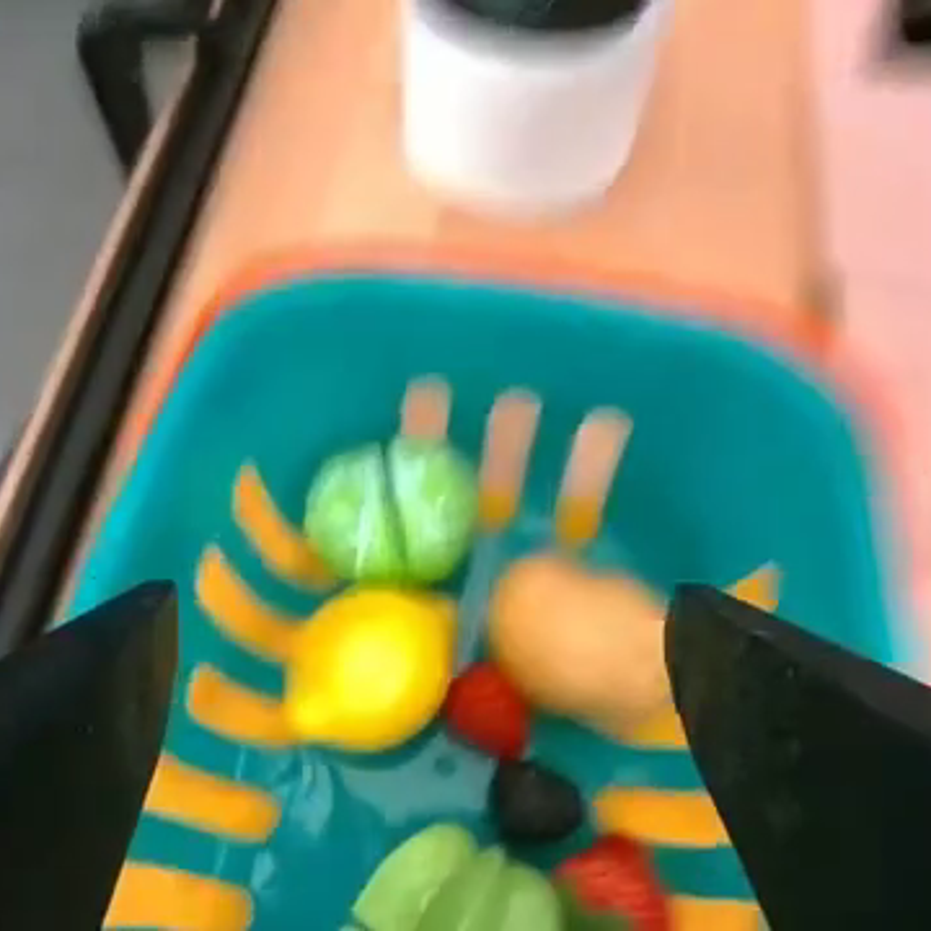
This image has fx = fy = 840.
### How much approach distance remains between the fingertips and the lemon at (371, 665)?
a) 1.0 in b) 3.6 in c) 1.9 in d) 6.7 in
b)

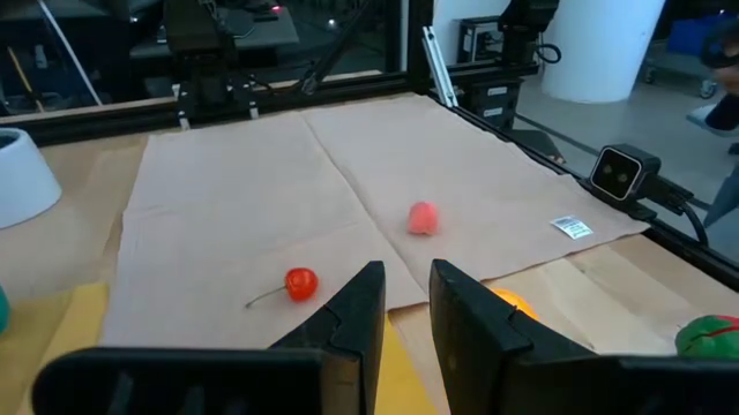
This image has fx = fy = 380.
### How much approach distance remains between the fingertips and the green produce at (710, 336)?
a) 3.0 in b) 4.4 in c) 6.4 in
a)

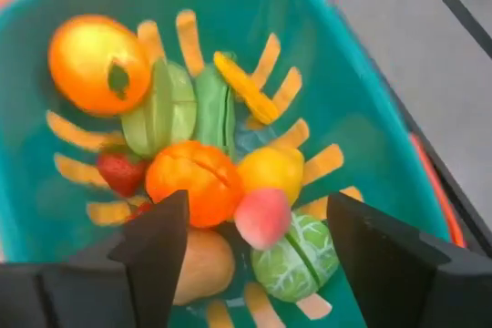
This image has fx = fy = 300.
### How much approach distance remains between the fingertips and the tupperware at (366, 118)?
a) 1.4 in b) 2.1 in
b)

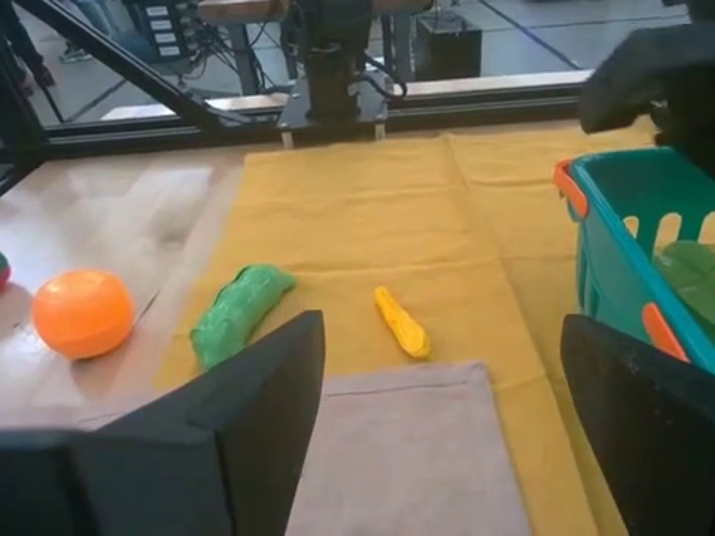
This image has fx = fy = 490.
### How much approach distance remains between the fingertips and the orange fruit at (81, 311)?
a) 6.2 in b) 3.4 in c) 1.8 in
a)

